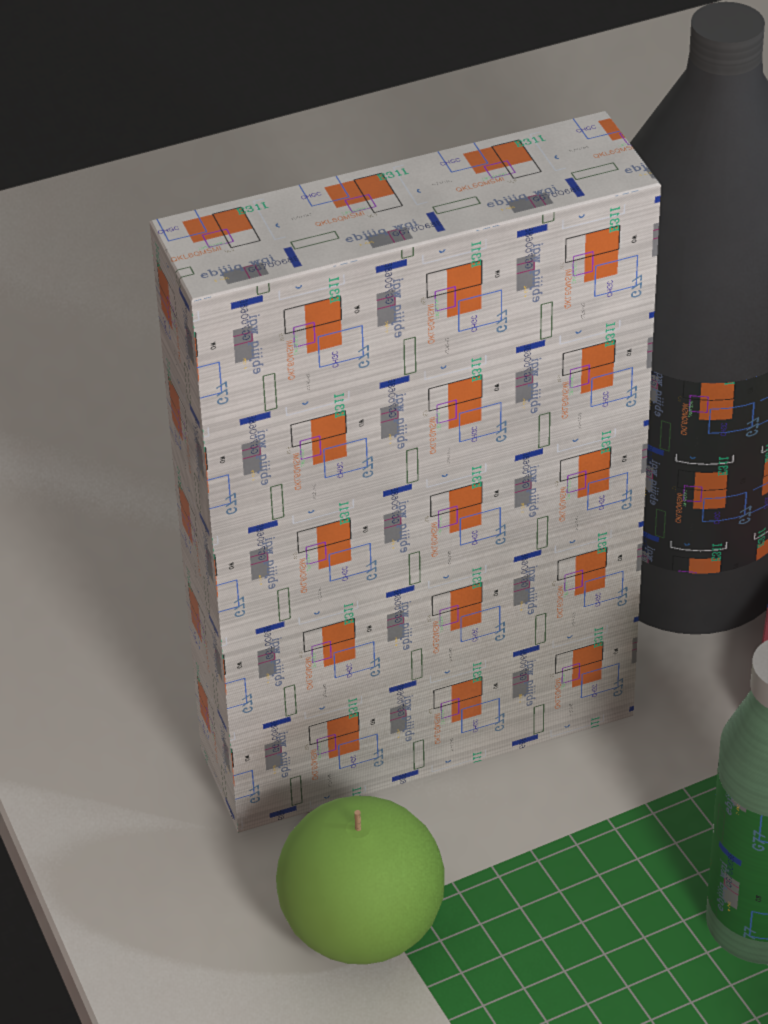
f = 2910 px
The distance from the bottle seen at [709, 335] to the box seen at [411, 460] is 15.6 cm.
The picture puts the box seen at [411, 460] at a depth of 117.1 cm.
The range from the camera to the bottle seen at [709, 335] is 124.2 cm.
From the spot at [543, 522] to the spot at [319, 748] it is 14.3 cm.
